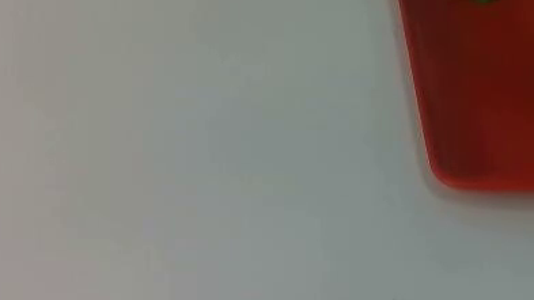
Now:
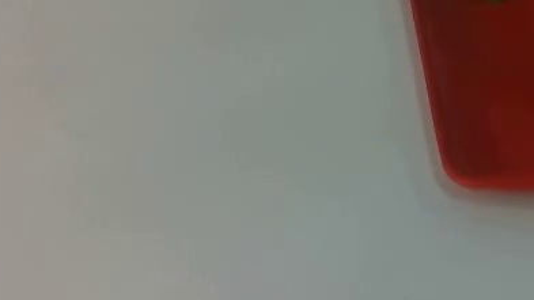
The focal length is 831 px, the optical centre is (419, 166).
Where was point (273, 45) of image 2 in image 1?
[262, 46]
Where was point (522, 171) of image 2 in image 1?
[511, 173]
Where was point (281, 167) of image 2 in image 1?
[270, 169]
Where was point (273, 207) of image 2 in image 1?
[262, 208]
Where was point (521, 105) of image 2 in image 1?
[509, 106]
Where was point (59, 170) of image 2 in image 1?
[45, 171]
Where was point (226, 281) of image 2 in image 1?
[213, 283]
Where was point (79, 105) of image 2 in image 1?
[66, 106]
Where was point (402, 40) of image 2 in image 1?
[391, 41]
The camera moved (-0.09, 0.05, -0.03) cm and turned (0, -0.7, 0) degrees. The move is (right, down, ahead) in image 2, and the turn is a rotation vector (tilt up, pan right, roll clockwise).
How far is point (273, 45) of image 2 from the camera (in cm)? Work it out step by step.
Match in image 1: (262, 46)
Lens distortion: small
Without the rotation = (262, 46) rotated by (0, 0.7, 0) degrees = (272, 46)
Disparity in x = 272 − 273 = -1 px, too small to triangulate
Estimated depth ≈ 60.4 cm
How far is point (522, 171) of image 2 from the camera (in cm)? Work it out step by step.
Match in image 1: (511, 173)
Lens distortion: small
Without the rotation = (511, 173) rotated by (0, 0.7, 0) degrees = (521, 173)
Disparity in y = 173 − 171 = 2 px, too small to triangulate
Estimated depth ≈ 50.1 cm
